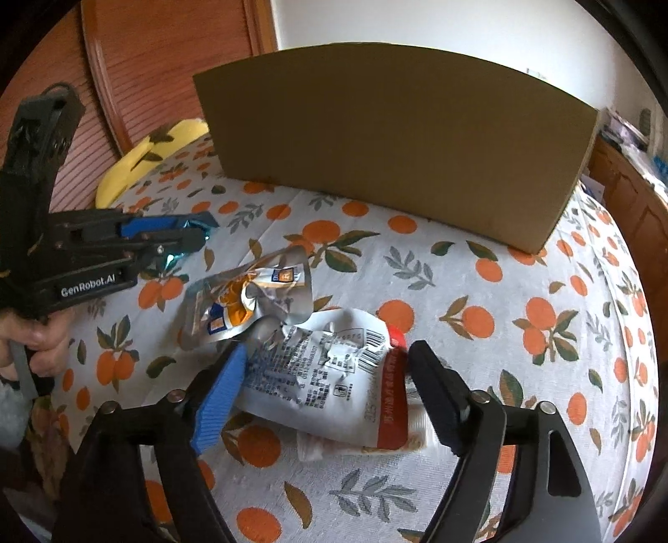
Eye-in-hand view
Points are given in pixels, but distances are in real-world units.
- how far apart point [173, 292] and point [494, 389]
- 206 mm
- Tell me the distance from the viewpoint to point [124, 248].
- 108 mm
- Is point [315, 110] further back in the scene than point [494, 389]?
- Yes
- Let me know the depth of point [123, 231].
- 142 mm
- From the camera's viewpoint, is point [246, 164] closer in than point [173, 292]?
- No
